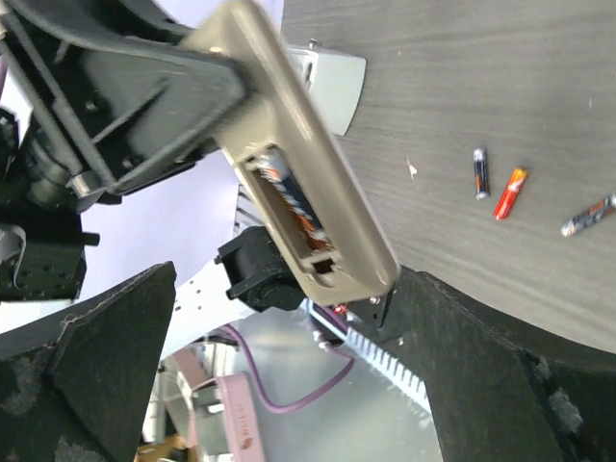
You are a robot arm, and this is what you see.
[request] What's the depth of the remote control at pixel (324, 218) in this frame? A rough figure will do.
[reply] 7 in
[request] What's the depth of the point at (472, 327) in this frame? A rough figure will do.
[reply] 4 in
[request] What's the depth of the point at (147, 378) in this frame? A rough figure will do.
[reply] 5 in
[request] What's the depth of the point at (320, 58) in this frame? A rough figure will do.
[reply] 18 in
